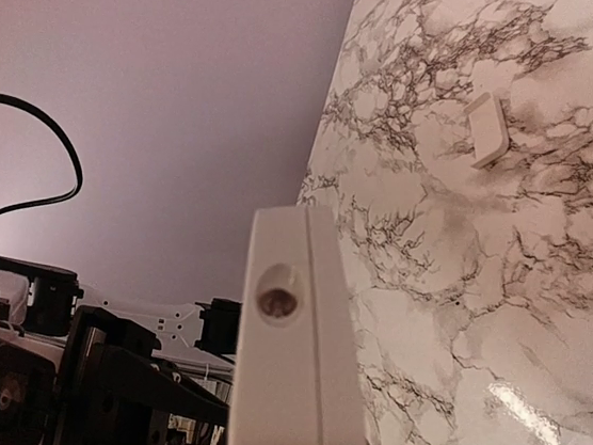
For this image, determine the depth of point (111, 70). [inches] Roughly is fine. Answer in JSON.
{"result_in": 25}
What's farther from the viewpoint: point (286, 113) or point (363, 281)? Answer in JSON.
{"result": "point (286, 113)"}
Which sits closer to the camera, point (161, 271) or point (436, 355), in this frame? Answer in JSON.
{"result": "point (436, 355)"}
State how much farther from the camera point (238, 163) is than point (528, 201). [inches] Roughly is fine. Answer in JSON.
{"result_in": 21}
